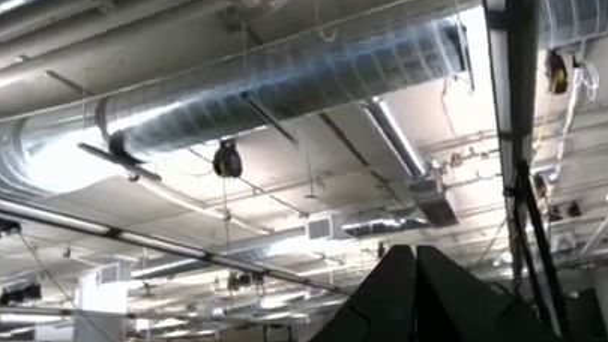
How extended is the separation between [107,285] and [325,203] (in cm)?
236.6

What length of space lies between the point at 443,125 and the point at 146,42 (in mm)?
2159

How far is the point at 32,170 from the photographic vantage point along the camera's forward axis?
3.367 metres

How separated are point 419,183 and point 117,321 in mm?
3267

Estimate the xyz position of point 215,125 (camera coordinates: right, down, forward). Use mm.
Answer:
(-492, -260, 2888)

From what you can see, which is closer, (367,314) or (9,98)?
(367,314)

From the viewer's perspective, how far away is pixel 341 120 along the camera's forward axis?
3.701 metres

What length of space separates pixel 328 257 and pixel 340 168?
1443 mm

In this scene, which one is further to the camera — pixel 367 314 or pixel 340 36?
pixel 340 36

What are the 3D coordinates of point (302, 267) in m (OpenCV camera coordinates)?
(0.000, 1.065, 5.379)

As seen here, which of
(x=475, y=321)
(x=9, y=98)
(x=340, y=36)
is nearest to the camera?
(x=475, y=321)

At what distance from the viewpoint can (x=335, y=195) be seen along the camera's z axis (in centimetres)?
477.8

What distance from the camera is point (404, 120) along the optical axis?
144.31 inches

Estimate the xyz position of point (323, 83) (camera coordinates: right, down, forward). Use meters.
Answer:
(0.110, -0.456, 2.560)

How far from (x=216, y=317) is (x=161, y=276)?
28.37 inches

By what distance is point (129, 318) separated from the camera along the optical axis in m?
5.174

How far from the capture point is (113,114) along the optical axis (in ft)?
9.947

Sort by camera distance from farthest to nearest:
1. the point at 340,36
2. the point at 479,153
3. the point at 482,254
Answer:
the point at 482,254
the point at 479,153
the point at 340,36

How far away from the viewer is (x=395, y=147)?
3.687 metres

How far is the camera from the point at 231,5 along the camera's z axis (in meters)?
2.460

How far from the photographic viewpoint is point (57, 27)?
2671 millimetres

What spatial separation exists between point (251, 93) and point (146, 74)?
0.816 m

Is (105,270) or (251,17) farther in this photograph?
(105,270)
